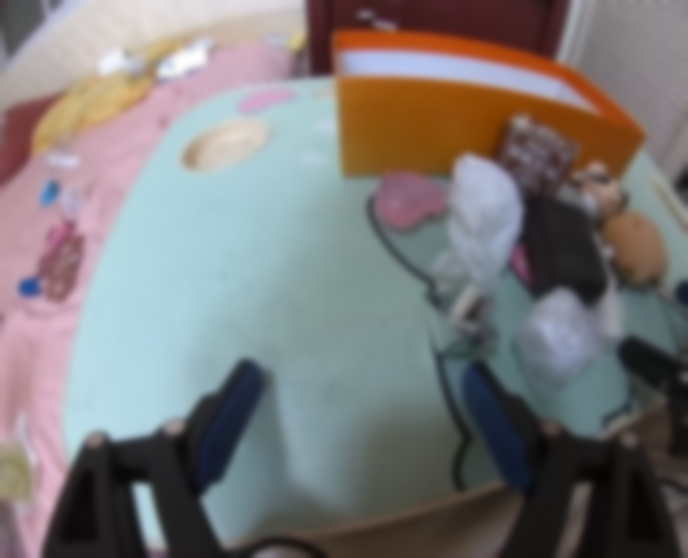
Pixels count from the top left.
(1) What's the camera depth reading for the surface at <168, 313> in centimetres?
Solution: 13.6
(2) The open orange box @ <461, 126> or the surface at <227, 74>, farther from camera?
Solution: surface at <227, 74>
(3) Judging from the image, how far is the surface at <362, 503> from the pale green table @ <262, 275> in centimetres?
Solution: 11.2
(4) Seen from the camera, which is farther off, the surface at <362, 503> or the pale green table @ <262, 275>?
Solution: pale green table @ <262, 275>
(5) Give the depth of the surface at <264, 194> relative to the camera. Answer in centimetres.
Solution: 17.9
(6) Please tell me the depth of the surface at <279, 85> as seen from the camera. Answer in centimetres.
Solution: 27.7
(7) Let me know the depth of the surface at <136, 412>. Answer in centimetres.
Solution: 10.8
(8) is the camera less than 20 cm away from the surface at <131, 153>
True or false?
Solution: false
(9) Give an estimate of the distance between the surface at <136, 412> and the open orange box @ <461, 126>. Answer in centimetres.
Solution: 22.9
